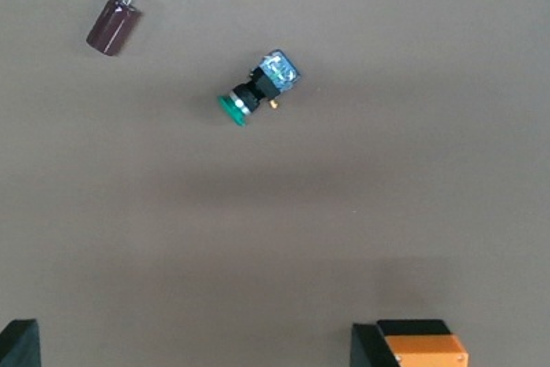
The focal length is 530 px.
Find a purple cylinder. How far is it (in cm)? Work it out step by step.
Pixel: (119, 15)
Opposite edges: (100, 16), (129, 34)
Span in the image = sqrt((129 - 100)^2 + (34 - 16)^2) = 34 px
Actual span ≈ 3.1 cm
Distance from the camera = focal length * actual span / span in the image = 530 * 3.1 / 34 = 48.3 cm
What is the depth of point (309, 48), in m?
0.521
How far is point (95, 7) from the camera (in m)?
0.516
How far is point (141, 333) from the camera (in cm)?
59.7
